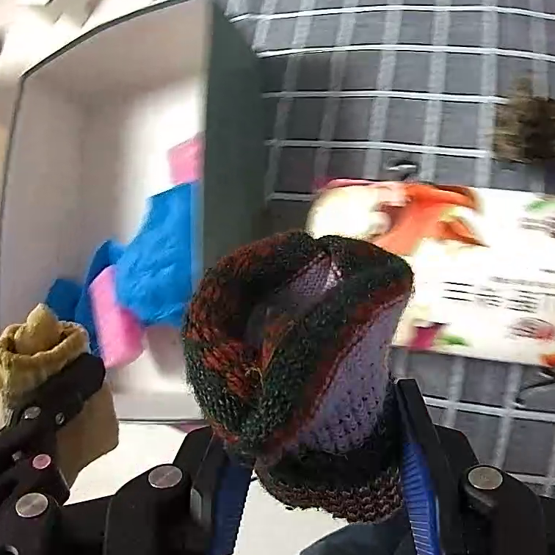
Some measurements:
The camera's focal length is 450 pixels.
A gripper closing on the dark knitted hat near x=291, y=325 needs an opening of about 4 cm.
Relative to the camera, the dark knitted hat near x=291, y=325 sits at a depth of 9 cm.
